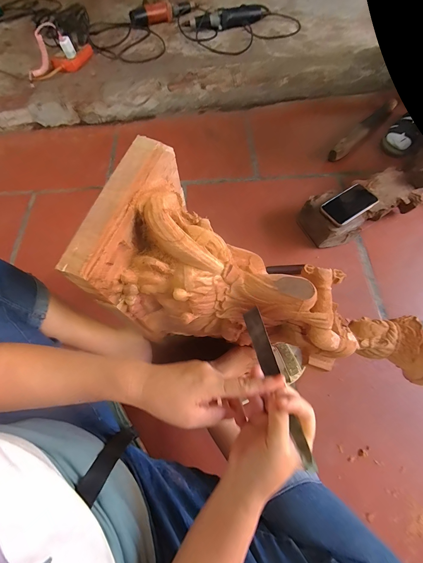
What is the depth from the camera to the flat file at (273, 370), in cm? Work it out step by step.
Edge pixels: (249, 310), (309, 470)
Actual size across the line of sight ≈ 18.9 cm
Apparent size = √((309 − 249)² + (470 − 310)²) = 171 px
Focal length ≈ 250 px
Depth = focal length × actual size ÷ apparent size = 250 × 18.9 ÷ 171 = 27.6 cm
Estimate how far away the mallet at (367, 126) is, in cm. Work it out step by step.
Edge pixels: (328, 161), (397, 100)
Actual size across the line of sight ≈ 31.5 cm
Apparent size = √((397 − 328)² + (161 − 100)²) = 92 px
Depth = focal length × actual size ÷ apparent size = 250 × 31.5 ÷ 92 = 85.6 cm
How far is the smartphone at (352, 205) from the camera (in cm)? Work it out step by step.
Edge pixels: (327, 218), (370, 191)
Actual size across the line of sight ≈ 13.0 cm
Apparent size = √((370 − 327)² + (218 − 191)²) = 51 px
Depth = focal length × actual size ÷ apparent size = 250 × 13.0 ÷ 51 = 63.7 cm
